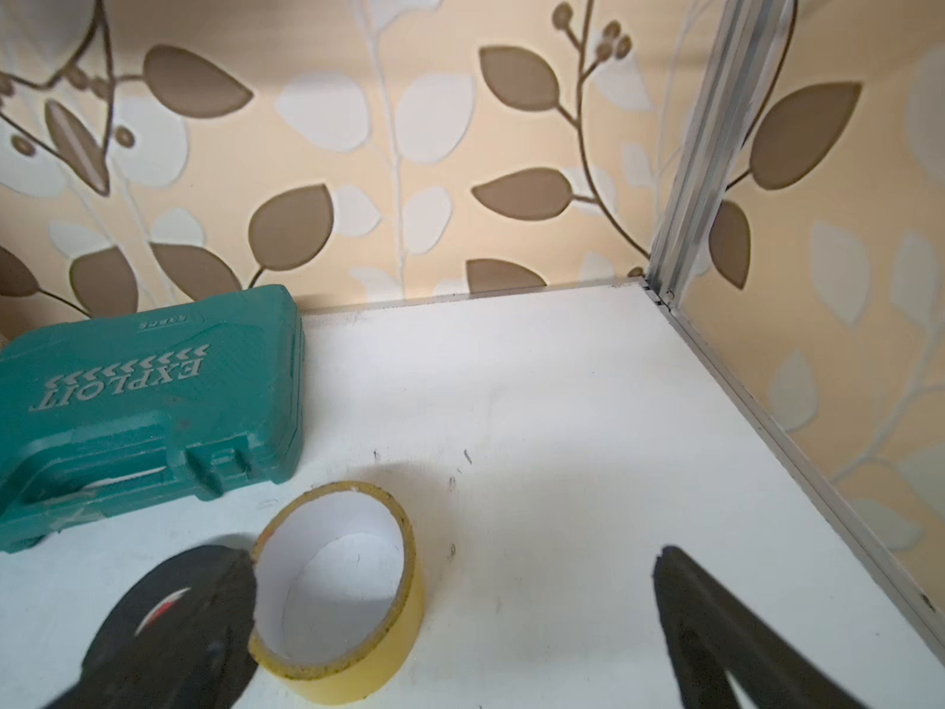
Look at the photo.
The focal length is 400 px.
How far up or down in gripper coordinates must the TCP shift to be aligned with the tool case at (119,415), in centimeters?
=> 8.2cm down.
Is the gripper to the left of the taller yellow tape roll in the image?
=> Nope.
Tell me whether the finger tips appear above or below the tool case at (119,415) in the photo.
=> Below.
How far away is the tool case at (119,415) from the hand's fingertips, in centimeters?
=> About 30.8cm.
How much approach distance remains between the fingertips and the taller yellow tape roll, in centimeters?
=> About 11.8cm.
